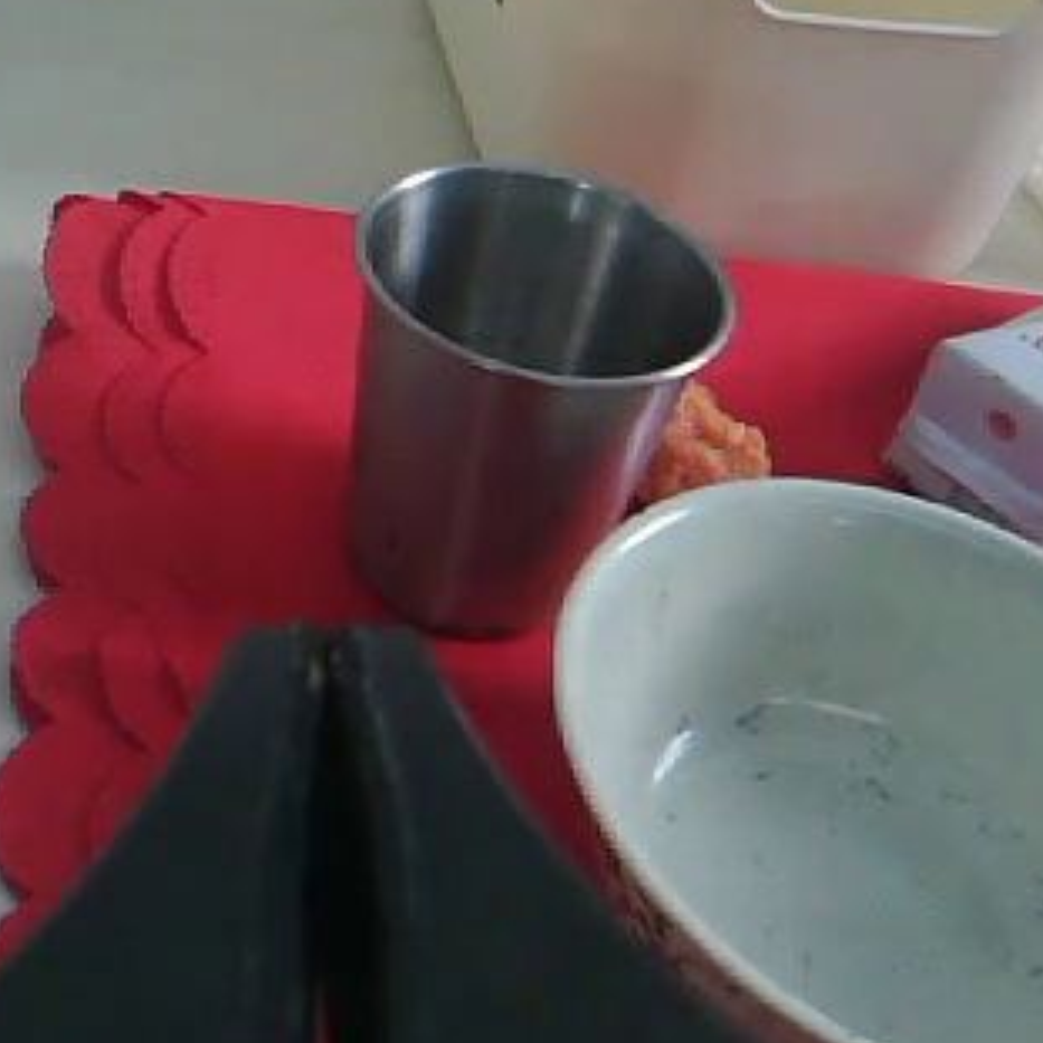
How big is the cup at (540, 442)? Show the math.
Real span ≈ 9.5 cm
Edges: (536, 624), (547, 175)
Apparent span = √((547 - 536)² + (624 - 175)²) = 449 px
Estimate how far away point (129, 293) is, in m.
0.420
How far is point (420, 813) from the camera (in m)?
0.088
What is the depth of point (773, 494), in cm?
31.2
